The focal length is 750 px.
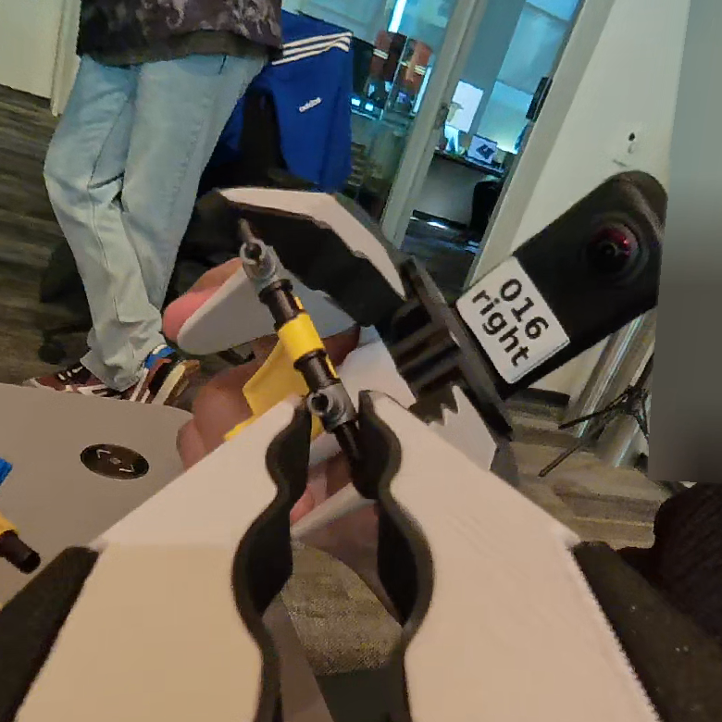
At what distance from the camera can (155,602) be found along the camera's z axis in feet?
0.270

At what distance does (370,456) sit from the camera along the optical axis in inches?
5.00

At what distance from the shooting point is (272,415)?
0.124 m

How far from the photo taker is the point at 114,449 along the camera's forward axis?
0.395 metres

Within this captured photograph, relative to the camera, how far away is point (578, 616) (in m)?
0.082

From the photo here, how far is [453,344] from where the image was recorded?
0.247m

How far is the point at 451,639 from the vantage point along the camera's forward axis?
78 mm

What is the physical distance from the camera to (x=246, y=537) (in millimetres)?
93
